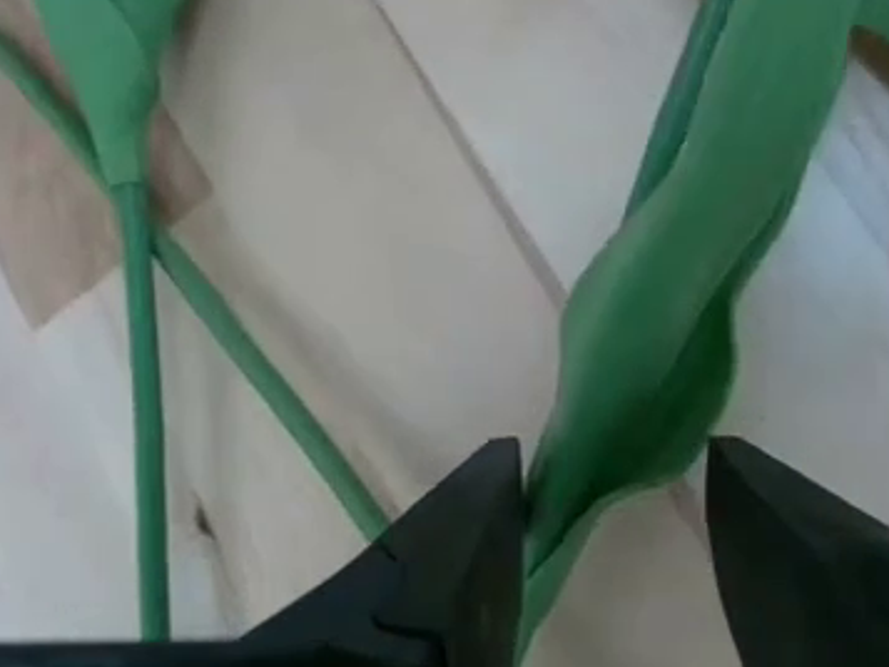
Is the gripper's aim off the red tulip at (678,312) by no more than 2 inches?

yes

